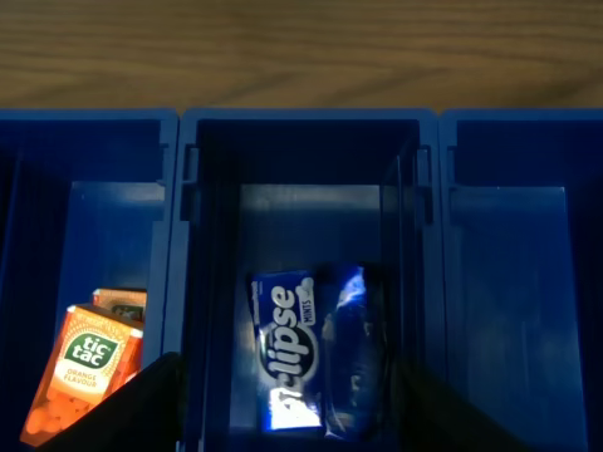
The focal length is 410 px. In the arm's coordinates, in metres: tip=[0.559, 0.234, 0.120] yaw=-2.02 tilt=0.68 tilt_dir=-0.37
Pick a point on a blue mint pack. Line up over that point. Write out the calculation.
Blue mint pack: at (309, 345)
Spot straight below the gripper: (309, 330)
Gap right in the picture ≈ 0.001 m
Gap up in the picture ≈ -0.006 m
Picture right, in the arm's axes = (cos(yaw), sin(yaw)) = (cos(-2.02), sin(-2.02)) = (-0.434, -0.901)
Picture up, in the arm's axes = (-sin(yaw), cos(yaw)) = (0.901, -0.434)
Move = gap right · picture right + gap up · picture up = 0.001 · (-0.434, -0.901) + (-0.006) · (0.901, -0.434) = (-0.006, 0.002) m
Goal = tip + move = (0.559, 0.234) + (-0.006, 0.002) = (0.553, 0.236) m
Distance to move = √((-0.006)² + 0.002²) = 0.006 m
Lined up already (within 0.02 m)? 0.006 < 0.02, so yes
